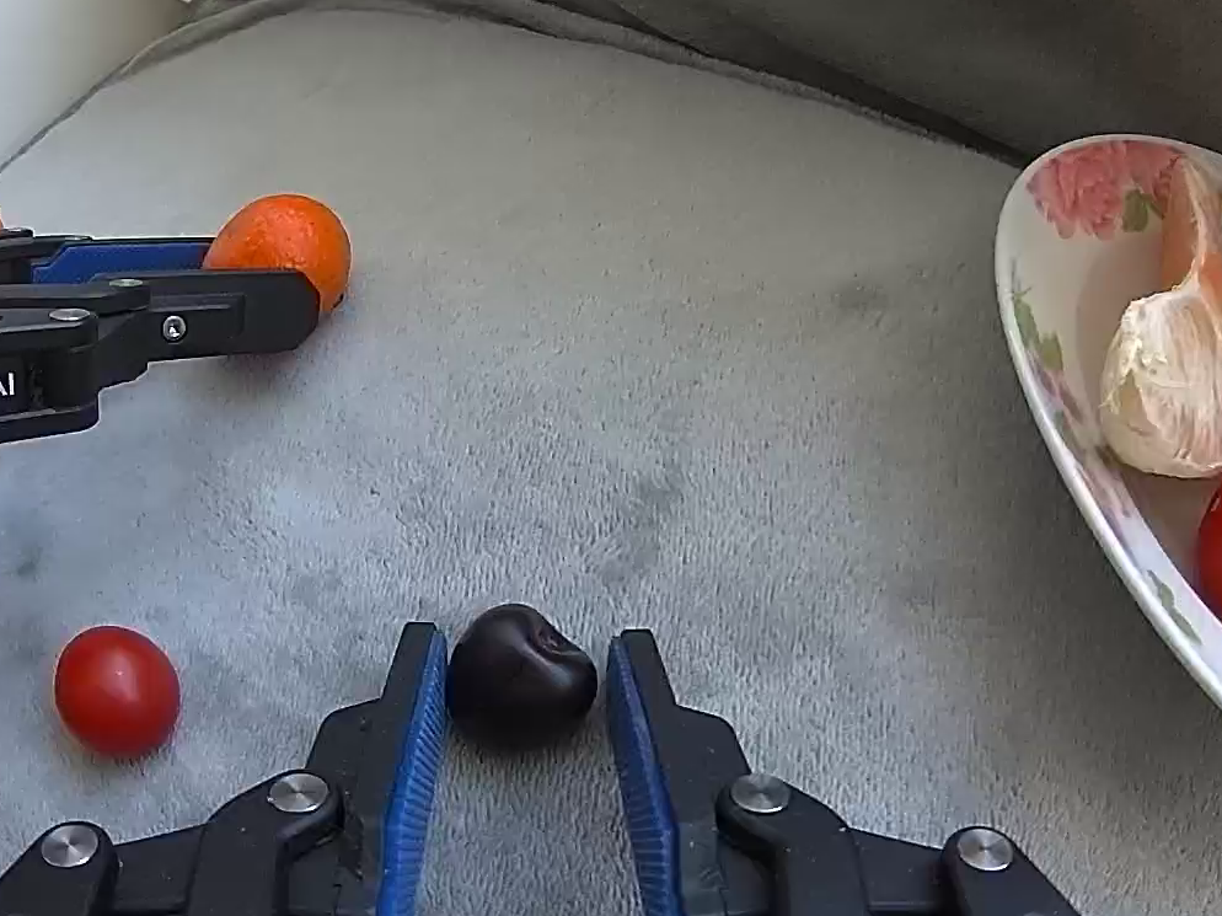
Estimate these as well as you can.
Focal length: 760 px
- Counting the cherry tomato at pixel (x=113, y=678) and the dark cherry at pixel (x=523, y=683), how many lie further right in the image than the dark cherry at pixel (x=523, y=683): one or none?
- None
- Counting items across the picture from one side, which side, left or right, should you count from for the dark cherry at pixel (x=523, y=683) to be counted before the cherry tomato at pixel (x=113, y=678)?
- Right
